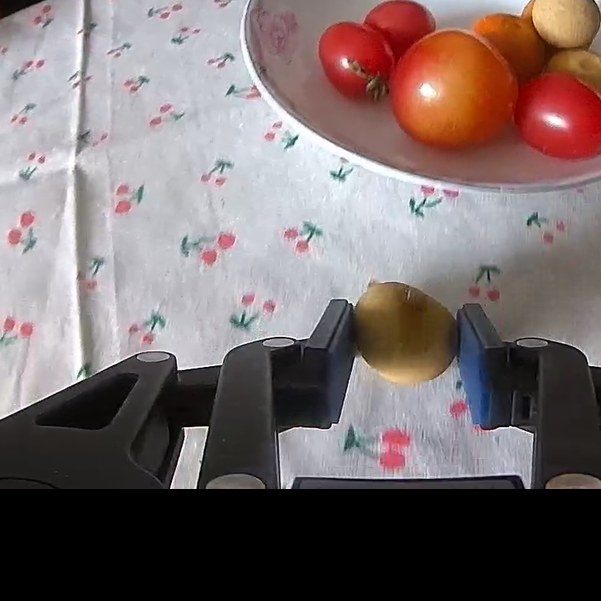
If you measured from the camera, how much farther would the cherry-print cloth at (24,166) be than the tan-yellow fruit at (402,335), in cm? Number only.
8.5
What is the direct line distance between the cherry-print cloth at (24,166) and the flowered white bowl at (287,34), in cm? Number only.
12.2
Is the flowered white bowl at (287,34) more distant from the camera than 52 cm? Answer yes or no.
No.
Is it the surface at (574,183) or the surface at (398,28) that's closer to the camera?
surface at (574,183)
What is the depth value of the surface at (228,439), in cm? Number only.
7.5
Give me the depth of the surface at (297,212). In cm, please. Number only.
19.4
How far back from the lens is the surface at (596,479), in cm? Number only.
5.9
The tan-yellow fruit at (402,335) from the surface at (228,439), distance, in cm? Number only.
6.9
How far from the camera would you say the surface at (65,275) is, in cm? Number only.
18.9
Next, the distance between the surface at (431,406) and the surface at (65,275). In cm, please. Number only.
12.7
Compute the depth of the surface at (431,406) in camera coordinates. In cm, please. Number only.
15.3
